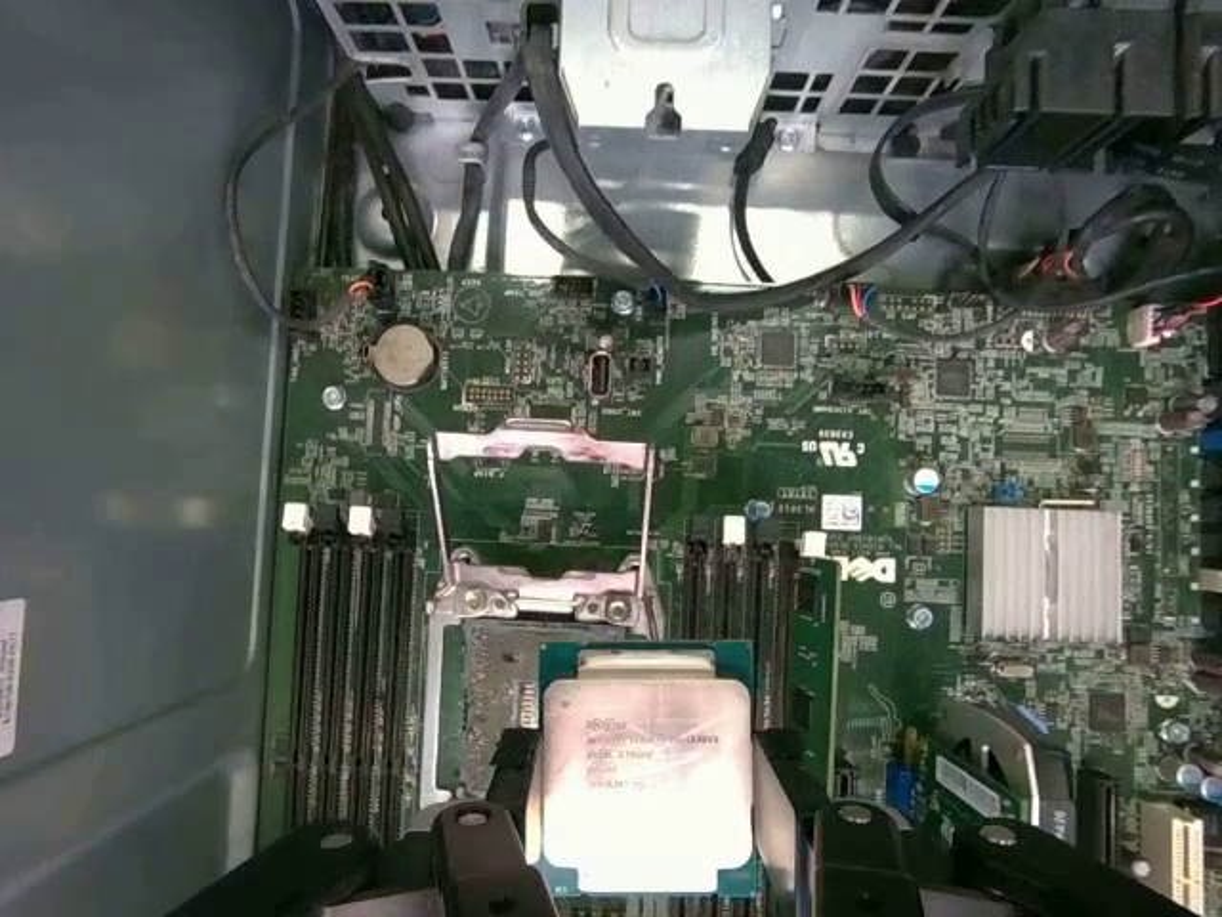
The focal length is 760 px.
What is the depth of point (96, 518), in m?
0.166
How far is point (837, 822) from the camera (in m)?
0.107
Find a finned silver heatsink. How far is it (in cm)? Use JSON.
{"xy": [1045, 574], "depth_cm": 23.2}
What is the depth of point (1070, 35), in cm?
17.7
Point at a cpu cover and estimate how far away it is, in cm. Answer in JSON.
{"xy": [539, 501], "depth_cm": 24.8}
